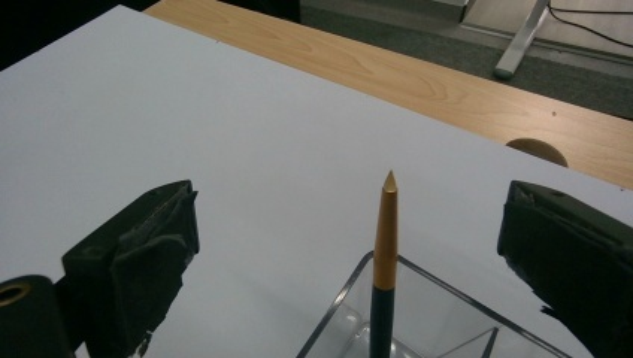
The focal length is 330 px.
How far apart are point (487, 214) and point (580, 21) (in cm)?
172.3

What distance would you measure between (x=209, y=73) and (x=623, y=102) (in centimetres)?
142.7

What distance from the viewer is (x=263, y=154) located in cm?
27.3

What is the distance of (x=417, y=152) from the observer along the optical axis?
260mm

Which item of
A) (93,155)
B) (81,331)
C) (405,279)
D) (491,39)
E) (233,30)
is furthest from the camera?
(491,39)

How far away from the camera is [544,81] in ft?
3.98

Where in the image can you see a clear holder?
(351,309)

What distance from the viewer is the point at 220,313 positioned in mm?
201

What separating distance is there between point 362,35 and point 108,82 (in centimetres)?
132.0

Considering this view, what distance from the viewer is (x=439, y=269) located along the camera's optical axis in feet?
0.68

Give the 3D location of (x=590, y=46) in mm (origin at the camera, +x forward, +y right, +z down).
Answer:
(1303, 1109, -533)

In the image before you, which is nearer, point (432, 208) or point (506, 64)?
point (432, 208)

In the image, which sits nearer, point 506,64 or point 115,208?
point 115,208

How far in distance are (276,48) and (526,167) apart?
0.30 m

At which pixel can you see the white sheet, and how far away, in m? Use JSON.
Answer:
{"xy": [150, 112], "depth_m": 0.315}

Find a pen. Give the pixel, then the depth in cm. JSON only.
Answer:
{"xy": [384, 252], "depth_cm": 9.8}

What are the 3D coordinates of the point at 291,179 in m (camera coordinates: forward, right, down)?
(0.256, -0.019, 0.001)

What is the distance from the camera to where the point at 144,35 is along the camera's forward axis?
0.40 m

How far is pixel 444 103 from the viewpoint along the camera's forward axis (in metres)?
0.32

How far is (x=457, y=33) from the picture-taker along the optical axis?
4.654 ft
